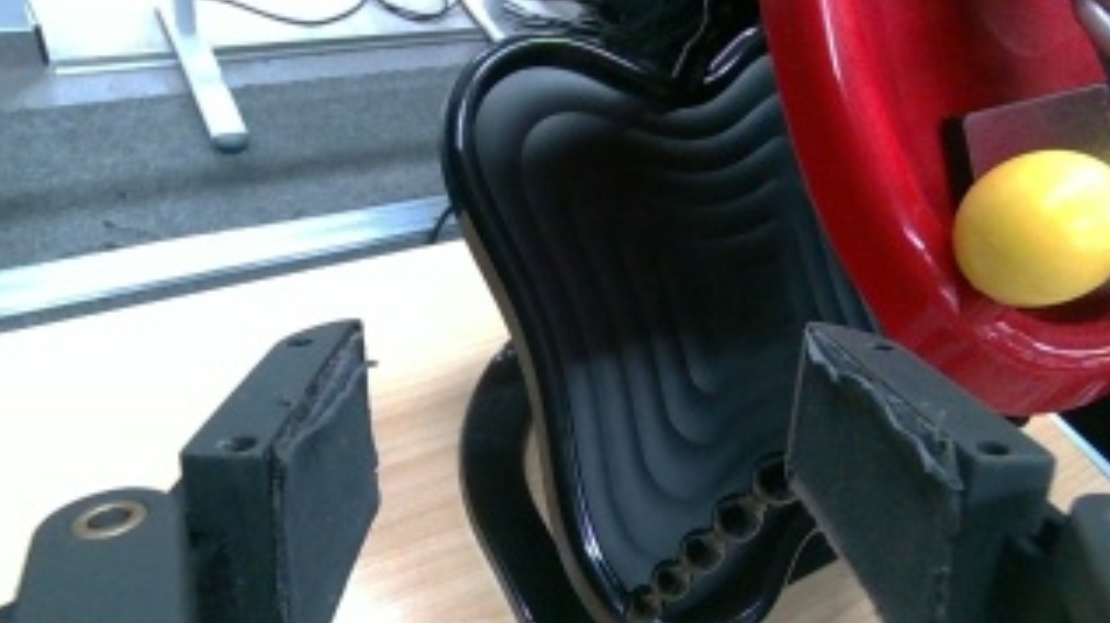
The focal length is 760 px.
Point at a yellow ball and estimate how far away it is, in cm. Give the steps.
Pixel: (1048, 211)
Edges: (1045, 152), (1045, 306)
Span in pixels = 306 - 152 = 154 px
Physical span ≈ 3.0 cm
Distance = focal length × physical span / span in pixels = 760 × 3.0 / 154 = 14.8 cm
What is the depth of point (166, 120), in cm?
148.8
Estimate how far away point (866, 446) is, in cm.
9.1
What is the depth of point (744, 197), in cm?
42.1
